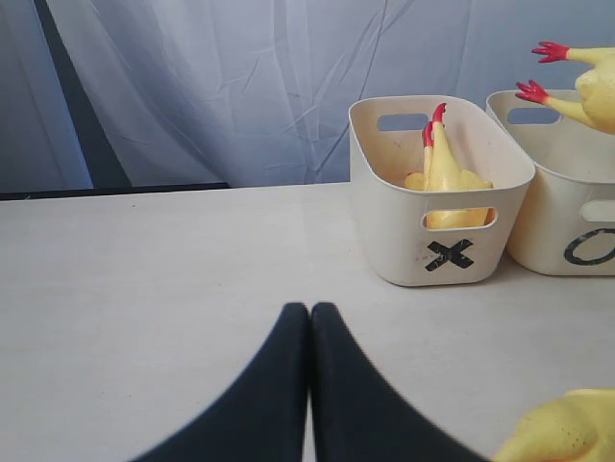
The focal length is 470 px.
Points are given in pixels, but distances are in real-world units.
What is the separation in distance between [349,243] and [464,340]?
0.629 ft

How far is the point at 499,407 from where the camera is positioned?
437mm

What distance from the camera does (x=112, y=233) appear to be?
646mm

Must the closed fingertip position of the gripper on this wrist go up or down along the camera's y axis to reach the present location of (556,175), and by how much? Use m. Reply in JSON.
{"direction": "up", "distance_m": 0.067}

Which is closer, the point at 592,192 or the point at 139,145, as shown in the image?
the point at 592,192

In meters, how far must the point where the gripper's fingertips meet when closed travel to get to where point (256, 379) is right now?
0.041

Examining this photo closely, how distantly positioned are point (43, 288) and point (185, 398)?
24.3 centimetres

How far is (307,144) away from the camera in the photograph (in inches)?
34.67

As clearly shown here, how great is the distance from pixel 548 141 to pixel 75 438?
71.7 cm

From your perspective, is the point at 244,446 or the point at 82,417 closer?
the point at 244,446

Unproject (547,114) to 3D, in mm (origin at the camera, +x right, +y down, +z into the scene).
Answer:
(368, -146, 729)

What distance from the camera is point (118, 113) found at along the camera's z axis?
36.29 inches

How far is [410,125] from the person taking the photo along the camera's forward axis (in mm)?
721

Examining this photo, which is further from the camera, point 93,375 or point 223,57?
point 223,57

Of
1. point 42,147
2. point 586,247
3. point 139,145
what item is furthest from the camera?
point 42,147

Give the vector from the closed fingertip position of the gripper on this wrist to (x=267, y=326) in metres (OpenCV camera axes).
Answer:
(-0.043, 0.095, 0.394)

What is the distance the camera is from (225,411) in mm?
70

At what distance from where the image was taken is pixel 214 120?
34.12 inches

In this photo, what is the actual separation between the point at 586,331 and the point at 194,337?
417 mm

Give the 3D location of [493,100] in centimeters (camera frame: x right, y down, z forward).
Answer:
(26.7, -15.5, 67.9)

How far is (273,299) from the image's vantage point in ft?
1.791

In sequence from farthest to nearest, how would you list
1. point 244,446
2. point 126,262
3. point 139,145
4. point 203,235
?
point 139,145 > point 203,235 > point 126,262 > point 244,446

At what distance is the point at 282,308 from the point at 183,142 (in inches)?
21.54

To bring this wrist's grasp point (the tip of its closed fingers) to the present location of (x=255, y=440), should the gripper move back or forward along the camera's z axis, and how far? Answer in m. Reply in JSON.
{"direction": "back", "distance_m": 0.057}

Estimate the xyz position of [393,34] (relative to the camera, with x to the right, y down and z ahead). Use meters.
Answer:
(0.139, -0.280, 0.759)

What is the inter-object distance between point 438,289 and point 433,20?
437 millimetres

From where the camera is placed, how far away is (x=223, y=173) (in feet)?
3.221
